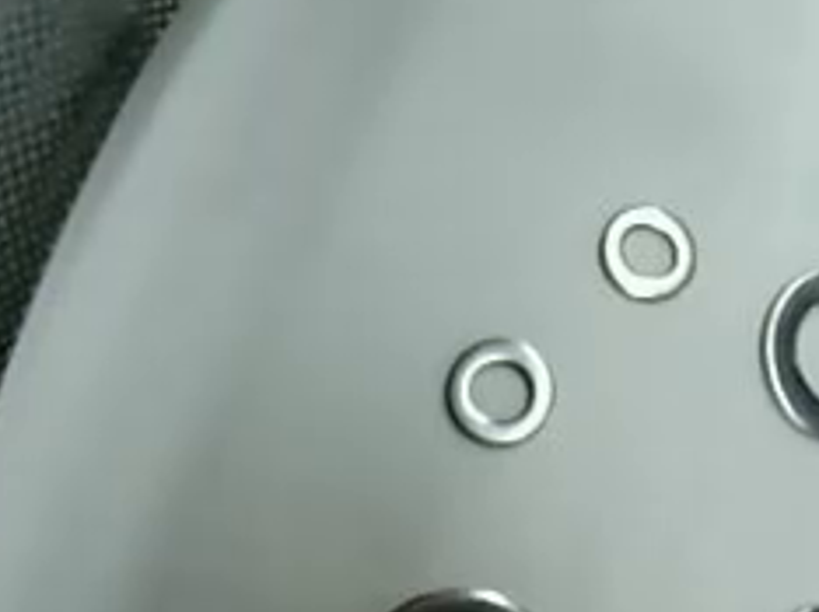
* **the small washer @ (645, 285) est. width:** 0.8 inches
